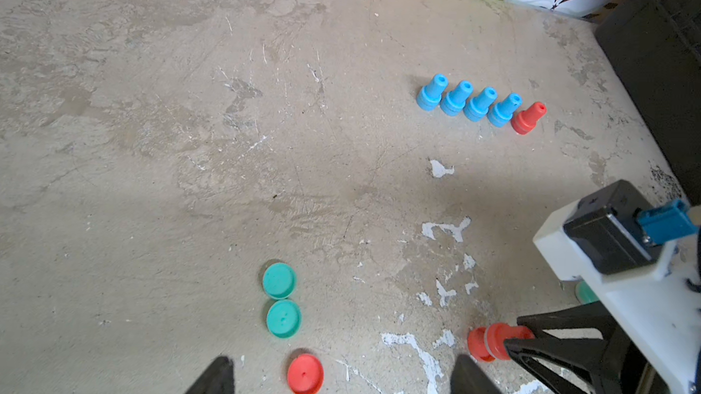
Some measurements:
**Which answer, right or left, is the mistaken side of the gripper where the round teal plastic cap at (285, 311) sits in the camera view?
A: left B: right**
B

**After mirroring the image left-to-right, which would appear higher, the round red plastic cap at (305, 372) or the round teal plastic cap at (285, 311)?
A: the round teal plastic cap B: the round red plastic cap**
A

